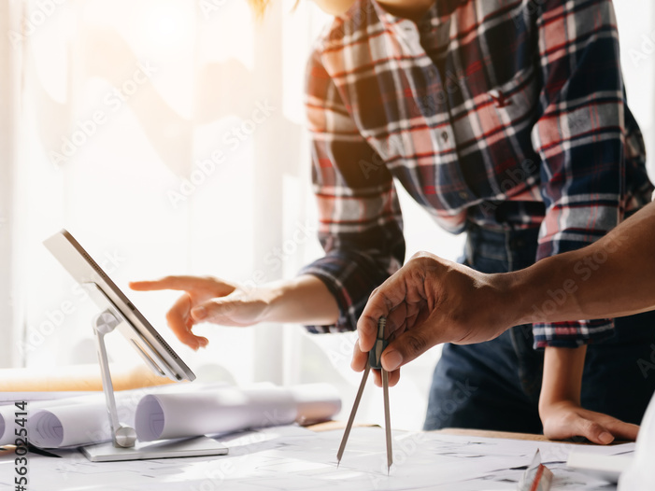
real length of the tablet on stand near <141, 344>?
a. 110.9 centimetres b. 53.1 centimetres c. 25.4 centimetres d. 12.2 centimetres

c

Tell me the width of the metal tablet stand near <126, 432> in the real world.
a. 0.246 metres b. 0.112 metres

b

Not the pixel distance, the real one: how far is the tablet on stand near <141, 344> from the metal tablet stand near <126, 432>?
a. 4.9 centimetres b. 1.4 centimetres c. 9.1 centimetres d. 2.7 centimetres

c

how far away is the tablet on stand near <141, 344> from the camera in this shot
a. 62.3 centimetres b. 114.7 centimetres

b

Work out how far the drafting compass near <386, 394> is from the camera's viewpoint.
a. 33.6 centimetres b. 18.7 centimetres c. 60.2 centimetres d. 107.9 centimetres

d

